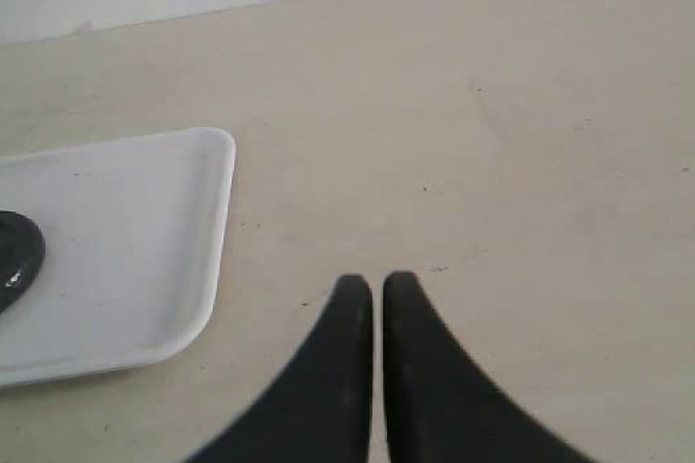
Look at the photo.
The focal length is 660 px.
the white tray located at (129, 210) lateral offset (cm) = left by 15.5
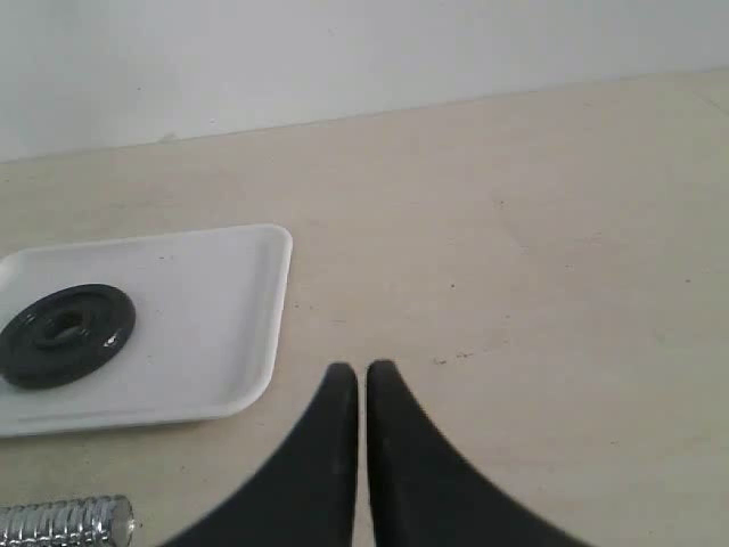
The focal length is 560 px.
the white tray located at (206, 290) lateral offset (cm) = left by 11.6
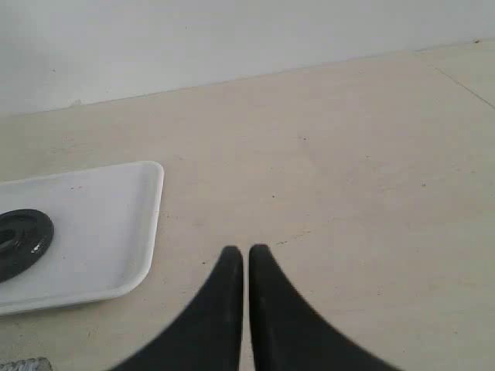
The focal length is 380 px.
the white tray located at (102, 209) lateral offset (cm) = left by 15.5
